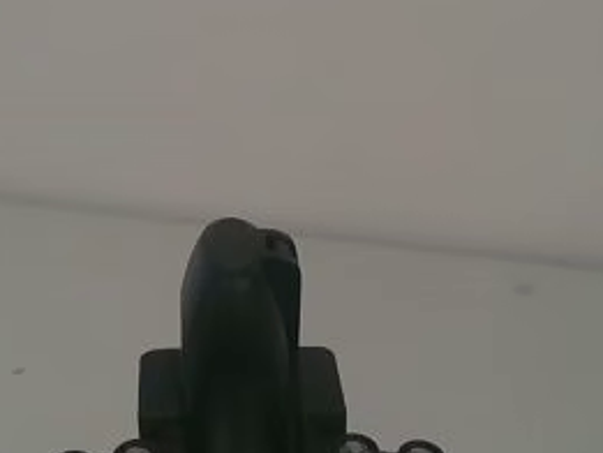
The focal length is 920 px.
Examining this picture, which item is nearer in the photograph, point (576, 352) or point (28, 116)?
point (576, 352)

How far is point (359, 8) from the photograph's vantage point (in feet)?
1.61

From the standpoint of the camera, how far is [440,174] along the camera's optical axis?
53.0 centimetres

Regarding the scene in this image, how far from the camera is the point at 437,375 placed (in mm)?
432

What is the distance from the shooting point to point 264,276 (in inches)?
6.08

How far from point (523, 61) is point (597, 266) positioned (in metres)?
0.13

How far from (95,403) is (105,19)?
0.735ft

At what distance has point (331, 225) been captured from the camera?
54.9 cm

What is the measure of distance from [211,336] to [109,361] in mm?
279

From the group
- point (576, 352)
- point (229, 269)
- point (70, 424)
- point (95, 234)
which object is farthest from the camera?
point (95, 234)

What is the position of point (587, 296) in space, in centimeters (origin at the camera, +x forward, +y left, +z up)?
(50.4, -15.0, -3.7)

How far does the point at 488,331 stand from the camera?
0.47 meters

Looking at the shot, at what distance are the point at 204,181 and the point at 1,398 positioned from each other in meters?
0.20

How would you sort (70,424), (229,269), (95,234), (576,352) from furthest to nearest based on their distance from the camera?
1. (95,234)
2. (576,352)
3. (70,424)
4. (229,269)

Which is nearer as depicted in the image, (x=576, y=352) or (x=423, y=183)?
(x=576, y=352)

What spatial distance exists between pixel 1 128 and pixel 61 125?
39 mm

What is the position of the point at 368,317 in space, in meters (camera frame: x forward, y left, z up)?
(0.470, -0.033, -0.046)

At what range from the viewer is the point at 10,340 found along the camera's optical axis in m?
0.43

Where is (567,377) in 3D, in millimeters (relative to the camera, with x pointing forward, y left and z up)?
(439, -121, -69)

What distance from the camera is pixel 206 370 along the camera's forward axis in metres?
0.15

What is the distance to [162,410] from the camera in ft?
0.50

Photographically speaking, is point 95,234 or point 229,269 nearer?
point 229,269
